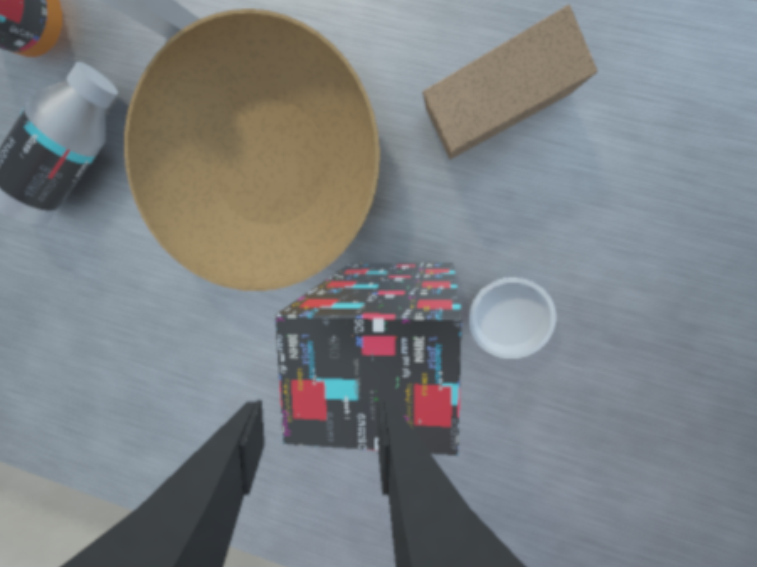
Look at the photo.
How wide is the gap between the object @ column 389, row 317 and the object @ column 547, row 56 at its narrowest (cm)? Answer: 7.1
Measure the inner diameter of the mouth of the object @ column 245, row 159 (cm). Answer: 17.2
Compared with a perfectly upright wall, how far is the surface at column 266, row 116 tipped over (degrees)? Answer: 90
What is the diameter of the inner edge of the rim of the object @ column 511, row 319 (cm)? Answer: 5.2
